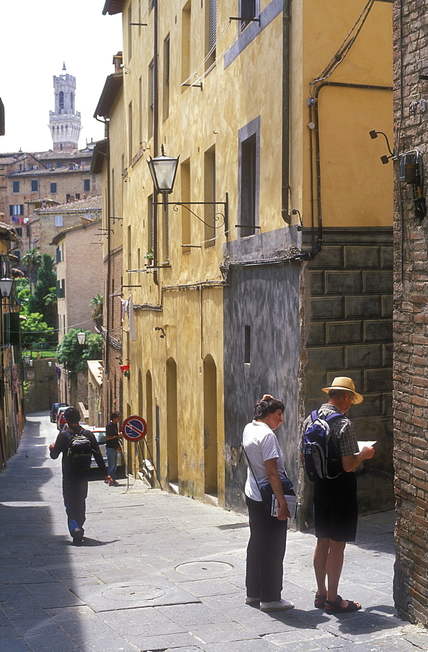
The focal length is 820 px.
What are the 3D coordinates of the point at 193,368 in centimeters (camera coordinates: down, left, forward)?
(79, 39, 1530)

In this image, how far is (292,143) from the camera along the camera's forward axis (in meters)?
9.84

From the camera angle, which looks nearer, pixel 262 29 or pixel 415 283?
pixel 415 283

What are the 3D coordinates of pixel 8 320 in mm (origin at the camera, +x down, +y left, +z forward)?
(-234, 8668, 34500)

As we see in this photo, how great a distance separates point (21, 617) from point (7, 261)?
2862 centimetres

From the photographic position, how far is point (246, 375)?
11828 mm

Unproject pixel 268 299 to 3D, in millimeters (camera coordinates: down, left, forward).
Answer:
(-348, -722, 10773)

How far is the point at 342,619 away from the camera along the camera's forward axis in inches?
232

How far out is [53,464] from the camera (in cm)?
2977

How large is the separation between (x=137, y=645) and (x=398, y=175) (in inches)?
148

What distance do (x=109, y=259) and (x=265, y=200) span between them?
21.1m

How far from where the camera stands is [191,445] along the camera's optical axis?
1545cm

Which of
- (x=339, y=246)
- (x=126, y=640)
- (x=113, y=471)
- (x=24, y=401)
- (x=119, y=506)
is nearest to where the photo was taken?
(x=126, y=640)

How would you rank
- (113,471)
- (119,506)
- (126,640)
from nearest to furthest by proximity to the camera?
(126,640) < (119,506) < (113,471)

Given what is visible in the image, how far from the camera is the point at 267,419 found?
630 cm

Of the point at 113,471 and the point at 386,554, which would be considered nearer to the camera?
the point at 386,554

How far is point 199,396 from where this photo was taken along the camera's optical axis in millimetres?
14789

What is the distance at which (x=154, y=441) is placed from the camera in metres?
19.5

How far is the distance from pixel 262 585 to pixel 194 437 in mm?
9058

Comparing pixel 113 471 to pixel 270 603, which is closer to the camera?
pixel 270 603

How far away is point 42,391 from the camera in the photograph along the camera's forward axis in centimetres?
6353

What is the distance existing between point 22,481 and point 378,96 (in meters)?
15.2

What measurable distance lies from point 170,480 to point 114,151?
618 inches
